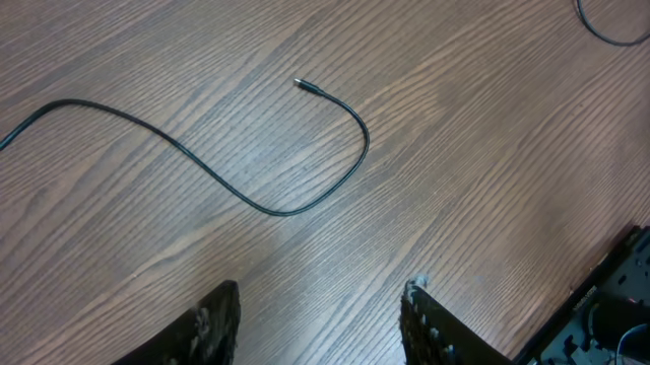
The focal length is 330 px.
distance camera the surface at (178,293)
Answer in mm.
339

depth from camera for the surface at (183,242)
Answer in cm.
34.4

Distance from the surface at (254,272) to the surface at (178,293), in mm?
79

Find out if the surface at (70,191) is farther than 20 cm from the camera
Yep.

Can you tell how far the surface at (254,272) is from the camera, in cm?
35.7

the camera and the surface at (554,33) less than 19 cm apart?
Nope.

